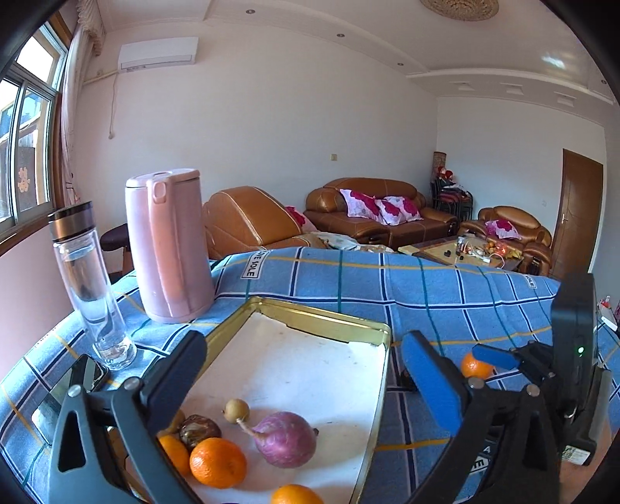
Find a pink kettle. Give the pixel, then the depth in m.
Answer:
(170, 248), 0.243 m

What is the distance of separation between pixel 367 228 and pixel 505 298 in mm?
1862

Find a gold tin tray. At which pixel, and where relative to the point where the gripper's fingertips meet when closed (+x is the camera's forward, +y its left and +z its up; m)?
(310, 314), offset (0.181, -0.010, -0.031)

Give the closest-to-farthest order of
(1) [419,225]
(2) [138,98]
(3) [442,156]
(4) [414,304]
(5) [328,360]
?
(5) [328,360], (4) [414,304], (2) [138,98], (1) [419,225], (3) [442,156]

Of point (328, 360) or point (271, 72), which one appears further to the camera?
point (271, 72)

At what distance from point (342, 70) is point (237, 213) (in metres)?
2.61

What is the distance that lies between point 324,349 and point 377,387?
0.09m

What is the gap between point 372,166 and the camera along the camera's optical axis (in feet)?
10.09

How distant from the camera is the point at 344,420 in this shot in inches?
7.80

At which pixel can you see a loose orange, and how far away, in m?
(474, 366), 0.218 m

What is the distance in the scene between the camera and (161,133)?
1.70 metres

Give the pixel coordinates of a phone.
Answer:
[57, 402]

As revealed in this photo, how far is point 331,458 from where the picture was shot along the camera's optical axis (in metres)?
0.16

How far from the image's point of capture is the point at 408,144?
3272 mm

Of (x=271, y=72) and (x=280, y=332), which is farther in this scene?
(x=271, y=72)

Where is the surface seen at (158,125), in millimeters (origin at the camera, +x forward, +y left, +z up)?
(1643, 1365, 1316)

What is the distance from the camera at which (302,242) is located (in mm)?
1216

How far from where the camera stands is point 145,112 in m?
1.51

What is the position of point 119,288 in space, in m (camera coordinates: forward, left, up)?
(0.362, 0.361, -0.046)

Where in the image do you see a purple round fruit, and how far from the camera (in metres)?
[285,438], 0.139 metres

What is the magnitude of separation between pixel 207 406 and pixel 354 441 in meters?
0.15

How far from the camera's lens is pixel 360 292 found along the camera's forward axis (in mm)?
381

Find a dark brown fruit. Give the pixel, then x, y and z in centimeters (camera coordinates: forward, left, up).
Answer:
(199, 430), at (15.5, 9.0, -14.4)
